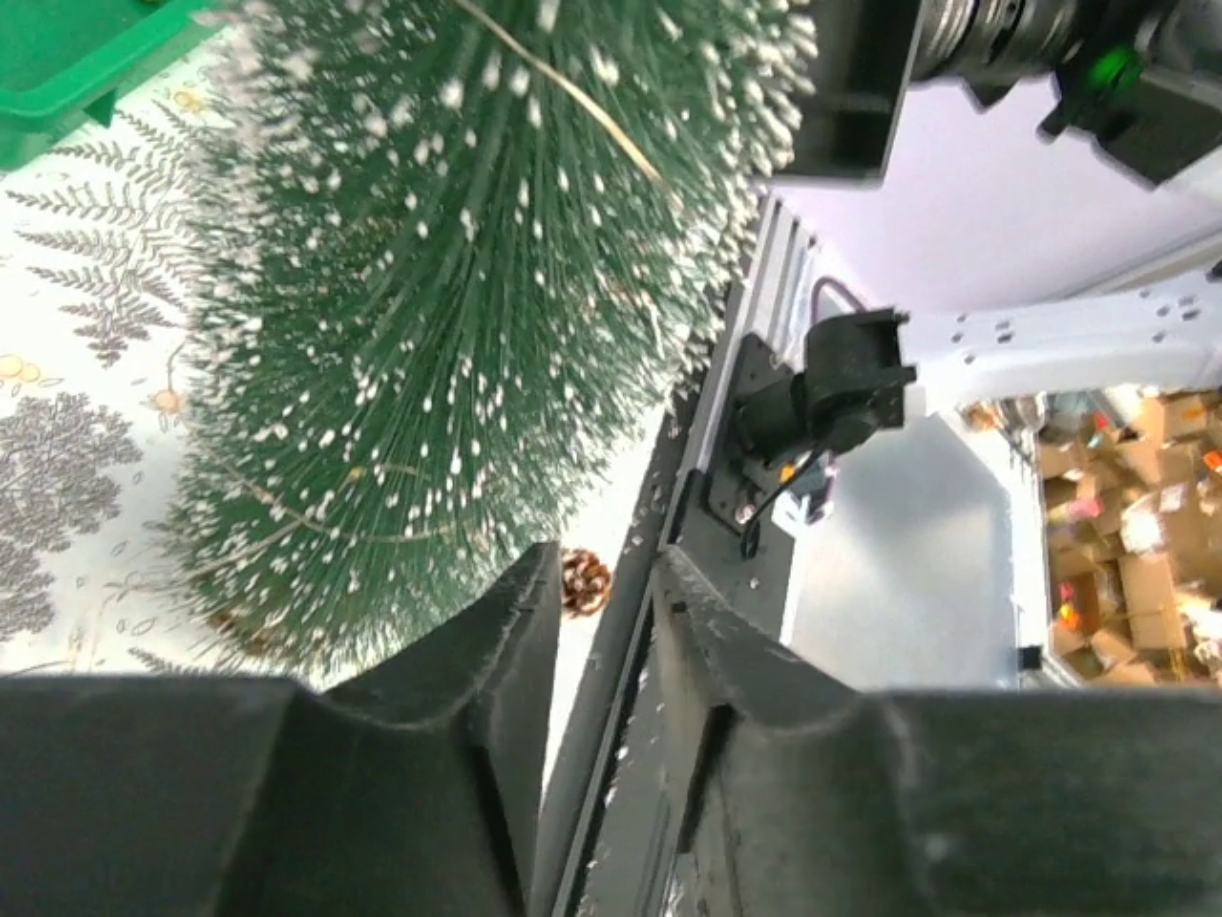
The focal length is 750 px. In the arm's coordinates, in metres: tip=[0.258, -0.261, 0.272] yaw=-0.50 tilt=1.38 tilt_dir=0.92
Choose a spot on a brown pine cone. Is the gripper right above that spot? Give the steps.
Brown pine cone: pixel (583, 574)
Where the gripper would land: (251, 707)
Error right in the image ≈ 0.159 m
Error up in the image ≈ 0.089 m
Image right, in the arm's axes = (cos(yaw), sin(yaw)) = (cos(-0.50), sin(-0.50)) = (0.878, -0.479)
Image up, in the arm's axes = (-sin(yaw), cos(yaw)) = (0.479, 0.878)
Move = error right * image right + error up * image up = 0.159 * (0.878, -0.479) + 0.089 * (0.479, 0.878) = (0.182, 0.002) m
New position = tip + move = (0.258, -0.261) + (0.182, 0.002) = (0.440, -0.259) m
Length of the move = sqrt(0.182^2 + 0.002^2) = 0.182 m
Lined up (within 0.02 m)? 0.182 >= 0.02, so no
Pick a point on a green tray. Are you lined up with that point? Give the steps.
Green tray: pixel (90, 75)
Where the gripper would land: (251, 707)
Error right in the image ≈ -0.136 m
Error up in the image ≈ 0.236 m
Image right, in the arm's axes = (cos(yaw), sin(yaw)) = (cos(-0.50), sin(-0.50)) = (0.878, -0.479)
Image up, in the arm's axes = (-sin(yaw), cos(yaw)) = (0.479, 0.878)
Move = error right * image right + error up * image up = -0.136 * (0.878, -0.479) + 0.236 * (0.479, 0.878) = (-0.006, 0.272) m
New position = tip + move = (0.258, -0.261) + (-0.006, 0.272) = (0.252, 0.011) m
Length of the move = sqrt((-0.006)^2 + 0.272^2) = 0.272 m
Lined up (within 0.02 m)? 0.272 >= 0.02, so no
